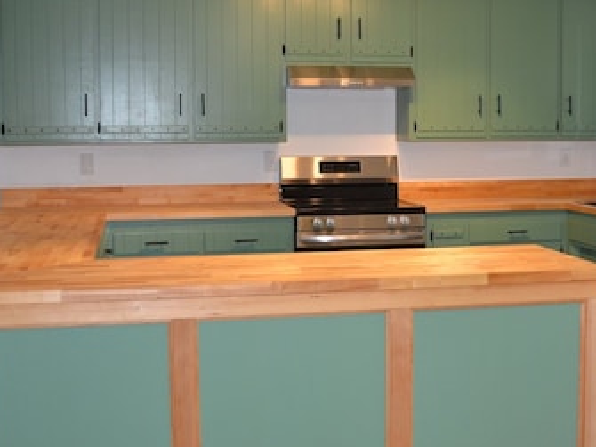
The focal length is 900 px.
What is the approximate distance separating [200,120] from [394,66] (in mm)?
1230

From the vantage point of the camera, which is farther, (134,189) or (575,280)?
(134,189)

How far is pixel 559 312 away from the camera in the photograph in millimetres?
2900

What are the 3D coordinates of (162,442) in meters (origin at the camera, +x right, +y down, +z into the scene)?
(-0.40, 0.66, 2.78)

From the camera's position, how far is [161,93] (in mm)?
5353

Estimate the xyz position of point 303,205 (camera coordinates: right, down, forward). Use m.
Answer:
(0.03, -0.11, 5.39)

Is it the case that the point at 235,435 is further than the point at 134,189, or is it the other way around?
the point at 134,189

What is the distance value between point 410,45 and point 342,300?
309cm

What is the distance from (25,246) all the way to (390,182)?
278 cm

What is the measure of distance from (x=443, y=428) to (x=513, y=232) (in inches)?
105

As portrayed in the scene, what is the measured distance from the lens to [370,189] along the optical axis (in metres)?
5.82

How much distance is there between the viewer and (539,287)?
287cm

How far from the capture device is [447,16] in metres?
5.52

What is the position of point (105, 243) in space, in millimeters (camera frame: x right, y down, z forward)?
(-1007, 101, 4873)

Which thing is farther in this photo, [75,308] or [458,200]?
[458,200]

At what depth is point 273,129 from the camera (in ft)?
17.9

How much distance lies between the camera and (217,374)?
2.78 meters

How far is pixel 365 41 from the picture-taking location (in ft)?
17.9

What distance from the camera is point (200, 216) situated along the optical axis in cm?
507

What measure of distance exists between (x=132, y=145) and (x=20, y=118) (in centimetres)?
64

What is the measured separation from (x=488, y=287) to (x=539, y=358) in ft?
1.02
